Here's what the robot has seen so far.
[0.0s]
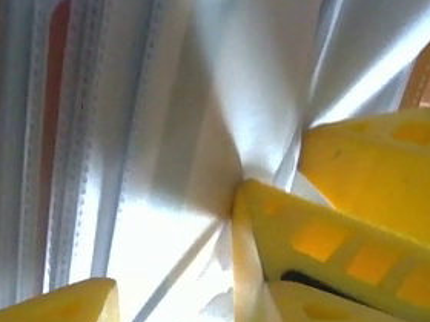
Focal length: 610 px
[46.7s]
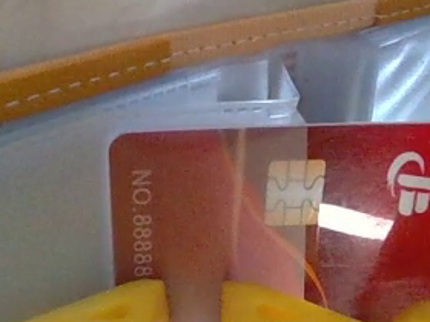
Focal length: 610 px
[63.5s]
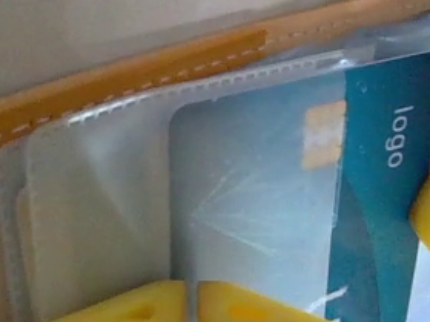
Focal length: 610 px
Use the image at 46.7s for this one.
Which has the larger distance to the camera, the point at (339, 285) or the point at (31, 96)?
Measured from the camera, the farther of the point at (339, 285) and the point at (31, 96) is the point at (339, 285).
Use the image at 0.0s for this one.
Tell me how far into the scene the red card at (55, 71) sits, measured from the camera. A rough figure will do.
The estimated depth of the red card at (55, 71) from the camera is 9 centimetres.
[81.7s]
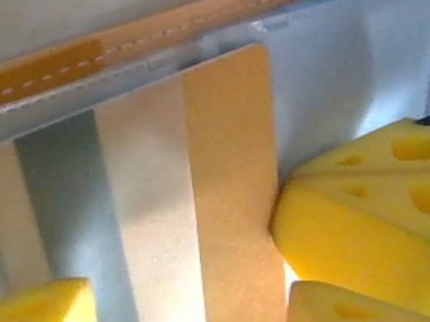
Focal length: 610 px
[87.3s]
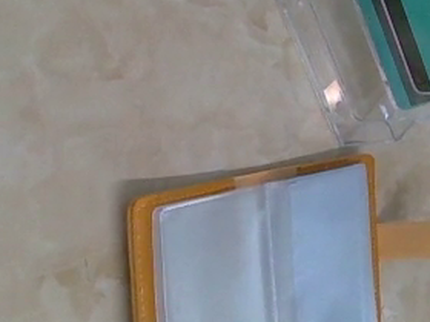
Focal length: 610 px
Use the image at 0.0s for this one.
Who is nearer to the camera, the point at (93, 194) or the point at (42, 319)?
Of the point at (42, 319) and the point at (93, 194), the one nearer the lens is the point at (42, 319).
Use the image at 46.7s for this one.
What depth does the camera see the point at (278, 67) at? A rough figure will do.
The estimated depth of the point at (278, 67) from the camera is 10 centimetres.
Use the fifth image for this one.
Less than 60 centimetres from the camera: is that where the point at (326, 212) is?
Yes.
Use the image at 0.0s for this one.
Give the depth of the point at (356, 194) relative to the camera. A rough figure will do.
The depth of the point at (356, 194) is 16 centimetres.
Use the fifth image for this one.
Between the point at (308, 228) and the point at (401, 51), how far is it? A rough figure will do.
The distance from the point at (401, 51) to the point at (308, 228) is 10 centimetres.
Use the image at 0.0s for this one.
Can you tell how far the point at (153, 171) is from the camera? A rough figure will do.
The point at (153, 171) has a depth from the camera of 12 centimetres.
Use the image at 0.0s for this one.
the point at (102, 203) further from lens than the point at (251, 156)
No.
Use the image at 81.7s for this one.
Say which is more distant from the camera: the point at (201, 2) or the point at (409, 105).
Of the point at (201, 2) and the point at (409, 105), the one sitting further away is the point at (409, 105).
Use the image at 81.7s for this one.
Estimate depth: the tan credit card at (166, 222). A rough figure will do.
The distance between the lens and the tan credit card at (166, 222) is 11 centimetres.
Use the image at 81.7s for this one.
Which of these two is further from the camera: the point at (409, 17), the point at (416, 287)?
For the point at (409, 17) versus the point at (416, 287), the deeper object is the point at (409, 17).
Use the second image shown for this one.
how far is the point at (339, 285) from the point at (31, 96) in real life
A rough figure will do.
The estimated distance from the point at (339, 285) to the point at (31, 96) is 5 centimetres.
